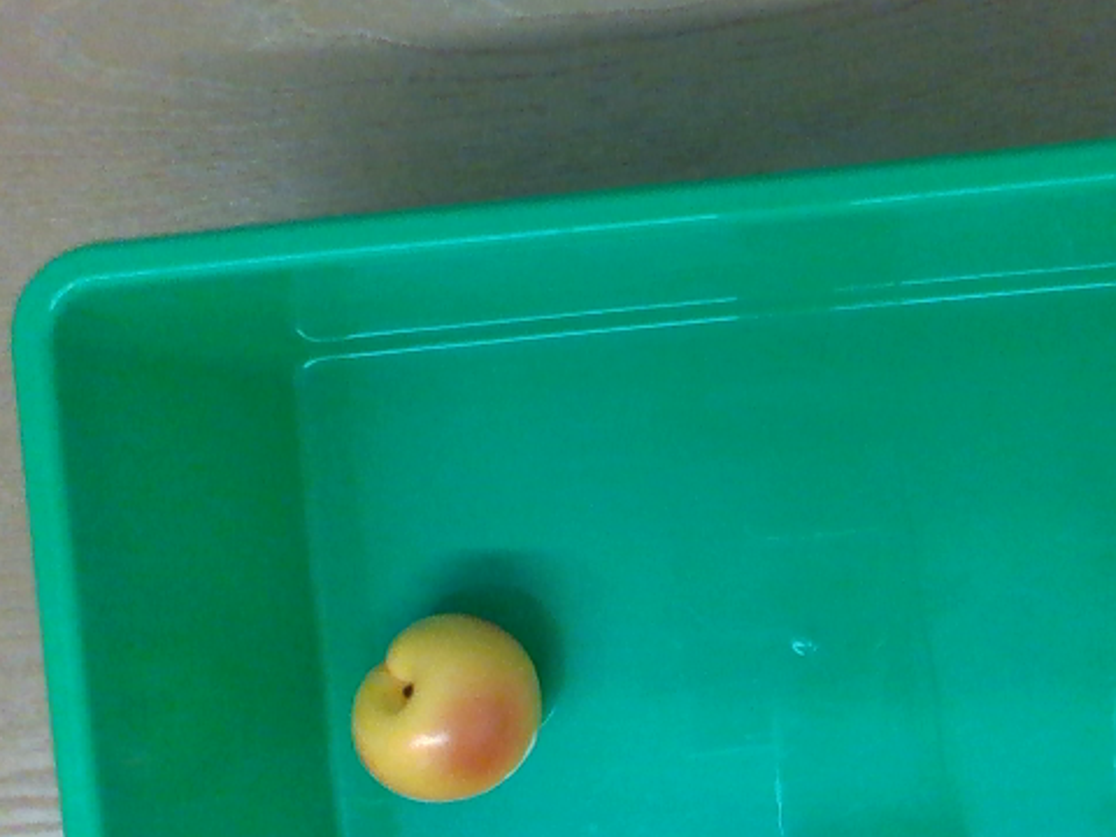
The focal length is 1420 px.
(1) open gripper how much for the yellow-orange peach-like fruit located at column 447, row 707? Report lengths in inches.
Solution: About 2.4 in
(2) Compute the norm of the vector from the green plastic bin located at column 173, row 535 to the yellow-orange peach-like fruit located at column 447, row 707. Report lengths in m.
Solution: About 0.099 m
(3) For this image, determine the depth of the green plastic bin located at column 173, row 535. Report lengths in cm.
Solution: About 42.6 cm
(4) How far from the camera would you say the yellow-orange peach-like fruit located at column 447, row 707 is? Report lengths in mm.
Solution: About 450 mm
